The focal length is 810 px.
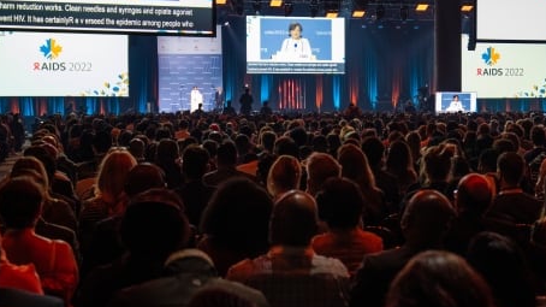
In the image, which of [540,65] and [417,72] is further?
[417,72]

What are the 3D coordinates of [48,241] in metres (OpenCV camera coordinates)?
(-1.02, 0.40, 3.84)

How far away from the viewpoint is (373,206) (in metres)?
5.48

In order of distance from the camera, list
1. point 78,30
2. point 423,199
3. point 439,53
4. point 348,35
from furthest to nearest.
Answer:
point 348,35
point 439,53
point 78,30
point 423,199

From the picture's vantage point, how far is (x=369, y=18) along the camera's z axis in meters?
37.5

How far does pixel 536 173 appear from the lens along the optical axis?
8016mm

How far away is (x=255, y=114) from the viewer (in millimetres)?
20486

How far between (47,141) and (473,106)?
15.3 m

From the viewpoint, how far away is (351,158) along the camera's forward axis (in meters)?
5.67

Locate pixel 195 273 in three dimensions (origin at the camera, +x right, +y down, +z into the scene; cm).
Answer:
(-24, 38, 260)

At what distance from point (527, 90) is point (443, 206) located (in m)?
29.5

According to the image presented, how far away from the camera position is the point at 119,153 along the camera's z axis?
219 inches

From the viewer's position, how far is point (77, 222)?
5498 millimetres

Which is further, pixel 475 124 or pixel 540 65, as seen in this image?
pixel 540 65

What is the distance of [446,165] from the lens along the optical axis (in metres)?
5.85

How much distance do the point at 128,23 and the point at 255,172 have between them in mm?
5167

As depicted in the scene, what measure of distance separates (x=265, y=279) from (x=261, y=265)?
9cm

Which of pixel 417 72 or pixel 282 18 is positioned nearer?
pixel 282 18

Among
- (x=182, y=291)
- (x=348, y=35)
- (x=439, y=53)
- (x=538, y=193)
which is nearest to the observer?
(x=182, y=291)

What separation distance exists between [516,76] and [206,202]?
89.4 feet

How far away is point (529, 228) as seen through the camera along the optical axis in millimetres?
4505

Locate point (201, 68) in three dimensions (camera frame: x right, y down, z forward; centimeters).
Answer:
(-297, -357, 3404)

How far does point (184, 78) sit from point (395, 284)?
1292 inches
